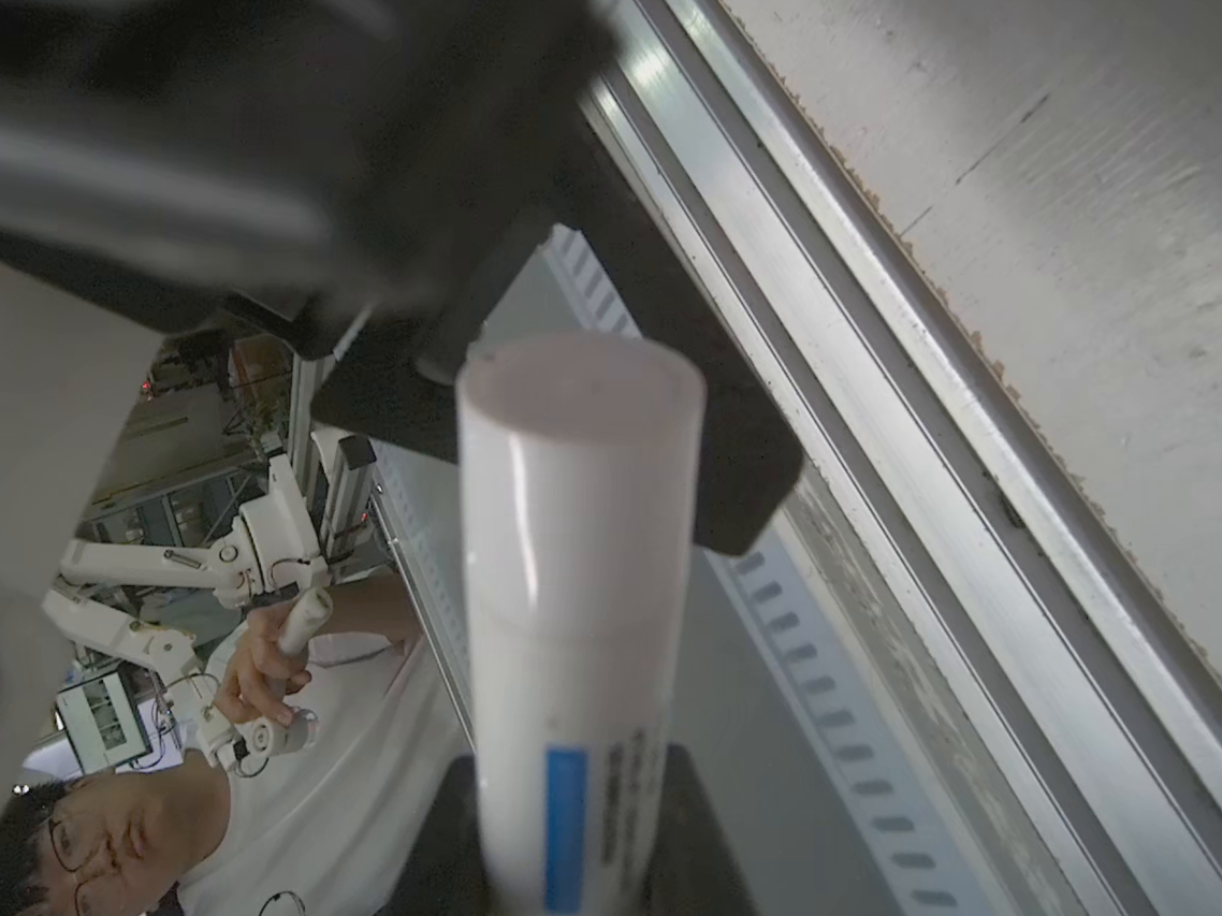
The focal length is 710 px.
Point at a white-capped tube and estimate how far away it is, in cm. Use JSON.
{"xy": [581, 808], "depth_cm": 6.5}
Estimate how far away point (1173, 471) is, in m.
0.150
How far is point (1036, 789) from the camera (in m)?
0.191
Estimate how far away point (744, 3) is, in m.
0.208
